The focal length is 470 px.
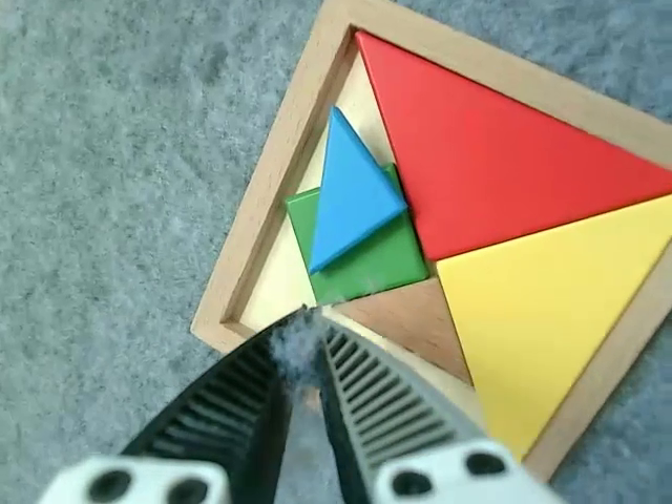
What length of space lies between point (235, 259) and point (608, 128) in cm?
11.2

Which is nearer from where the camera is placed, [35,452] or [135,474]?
[135,474]

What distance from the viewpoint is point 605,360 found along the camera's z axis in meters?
0.128

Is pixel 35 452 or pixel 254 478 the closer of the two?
pixel 254 478

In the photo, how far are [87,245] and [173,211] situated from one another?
41mm

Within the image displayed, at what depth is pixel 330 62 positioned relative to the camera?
13.6cm

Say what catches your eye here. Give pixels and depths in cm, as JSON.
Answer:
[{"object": "brown triangle", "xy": [415, 320], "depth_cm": 14.0}, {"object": "large red triangle", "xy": [494, 158], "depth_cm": 12.7}, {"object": "light-blue triangle", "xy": [352, 189], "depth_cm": 13.1}, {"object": "green square", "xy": [377, 266], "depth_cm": 13.9}, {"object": "large yellow triangle", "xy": [546, 316], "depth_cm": 13.0}]

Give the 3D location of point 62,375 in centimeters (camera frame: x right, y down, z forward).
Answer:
(-11.1, 5.1, 19.4)

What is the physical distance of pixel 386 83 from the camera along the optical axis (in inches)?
5.20

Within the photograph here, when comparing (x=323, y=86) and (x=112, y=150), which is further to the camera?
(x=112, y=150)

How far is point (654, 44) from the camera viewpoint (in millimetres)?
121

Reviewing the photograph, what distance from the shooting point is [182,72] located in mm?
159

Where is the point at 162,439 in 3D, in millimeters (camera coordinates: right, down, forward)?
(-31, 33, 85)

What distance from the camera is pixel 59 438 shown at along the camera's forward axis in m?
0.200

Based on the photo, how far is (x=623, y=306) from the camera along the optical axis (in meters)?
0.124

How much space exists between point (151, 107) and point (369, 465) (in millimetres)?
138

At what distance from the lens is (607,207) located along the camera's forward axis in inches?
4.80

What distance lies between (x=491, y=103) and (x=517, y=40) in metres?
0.021
